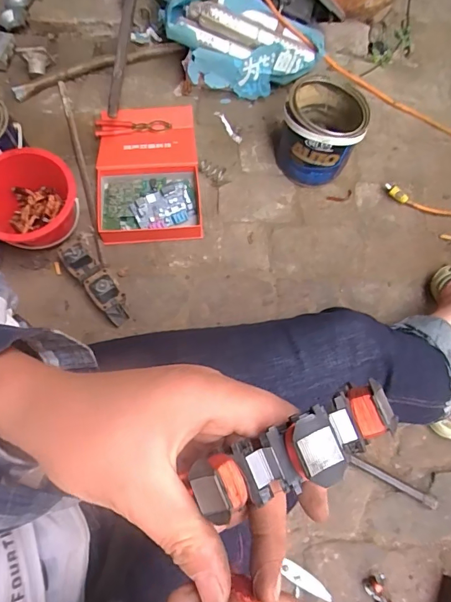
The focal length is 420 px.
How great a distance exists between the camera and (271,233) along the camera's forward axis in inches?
34.49

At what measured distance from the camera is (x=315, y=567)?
68.5 centimetres

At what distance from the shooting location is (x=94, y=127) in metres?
0.955

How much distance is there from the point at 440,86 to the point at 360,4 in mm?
263

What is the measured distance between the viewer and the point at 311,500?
0.180 meters

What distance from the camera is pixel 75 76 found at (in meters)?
1.001

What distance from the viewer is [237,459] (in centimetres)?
17.4

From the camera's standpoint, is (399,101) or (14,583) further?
(399,101)

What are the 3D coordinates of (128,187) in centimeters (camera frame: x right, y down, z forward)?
(-20.7, -24.3, 88.8)

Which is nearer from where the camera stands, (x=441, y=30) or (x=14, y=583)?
(x=14, y=583)

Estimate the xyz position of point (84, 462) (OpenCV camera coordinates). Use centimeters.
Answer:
(-5.8, 6.7, 17.3)

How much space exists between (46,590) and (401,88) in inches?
44.43

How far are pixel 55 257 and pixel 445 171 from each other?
85.0 cm

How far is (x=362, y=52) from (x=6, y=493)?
116.4 centimetres

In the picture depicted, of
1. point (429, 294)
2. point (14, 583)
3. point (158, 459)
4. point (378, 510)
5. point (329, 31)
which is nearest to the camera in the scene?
point (158, 459)

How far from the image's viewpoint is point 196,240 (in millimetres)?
873

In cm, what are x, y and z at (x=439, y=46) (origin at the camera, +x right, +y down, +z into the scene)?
(52.4, -62.2, 102.0)

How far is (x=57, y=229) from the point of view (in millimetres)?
805

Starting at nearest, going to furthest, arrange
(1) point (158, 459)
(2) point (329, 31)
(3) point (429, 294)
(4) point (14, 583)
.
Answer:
(1) point (158, 459)
(4) point (14, 583)
(3) point (429, 294)
(2) point (329, 31)

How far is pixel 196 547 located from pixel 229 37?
98.5 cm

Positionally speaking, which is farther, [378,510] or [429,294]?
[429,294]

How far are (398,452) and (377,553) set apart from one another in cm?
16.8

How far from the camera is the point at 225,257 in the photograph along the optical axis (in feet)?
2.829
